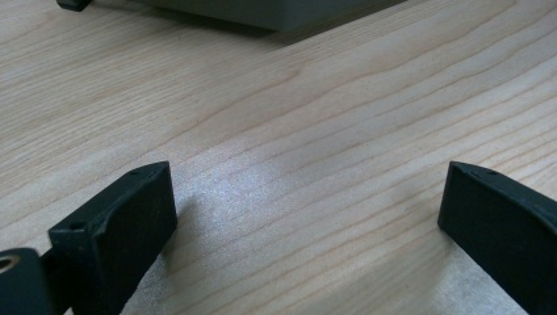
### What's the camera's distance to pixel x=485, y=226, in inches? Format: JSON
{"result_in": 2.8}

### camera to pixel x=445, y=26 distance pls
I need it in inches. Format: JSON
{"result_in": 5.5}

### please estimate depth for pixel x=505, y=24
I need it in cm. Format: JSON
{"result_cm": 14.0}

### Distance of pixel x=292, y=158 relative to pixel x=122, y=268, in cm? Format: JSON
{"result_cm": 6.3}

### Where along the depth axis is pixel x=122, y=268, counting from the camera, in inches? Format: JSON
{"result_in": 2.5}

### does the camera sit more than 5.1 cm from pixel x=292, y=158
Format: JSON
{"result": true}

